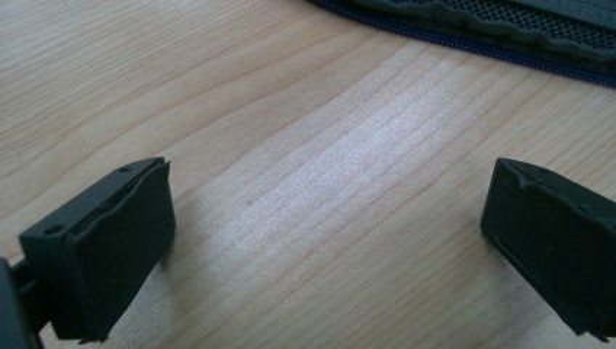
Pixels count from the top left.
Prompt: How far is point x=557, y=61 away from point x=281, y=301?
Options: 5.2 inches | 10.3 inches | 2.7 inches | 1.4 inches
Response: 5.2 inches

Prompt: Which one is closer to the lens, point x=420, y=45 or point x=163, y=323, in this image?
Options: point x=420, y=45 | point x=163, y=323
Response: point x=163, y=323

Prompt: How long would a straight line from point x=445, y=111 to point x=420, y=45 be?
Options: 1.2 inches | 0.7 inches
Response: 1.2 inches

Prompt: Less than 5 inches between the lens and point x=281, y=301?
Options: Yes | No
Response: Yes

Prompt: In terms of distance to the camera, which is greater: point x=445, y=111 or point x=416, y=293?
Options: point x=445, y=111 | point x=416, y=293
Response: point x=445, y=111

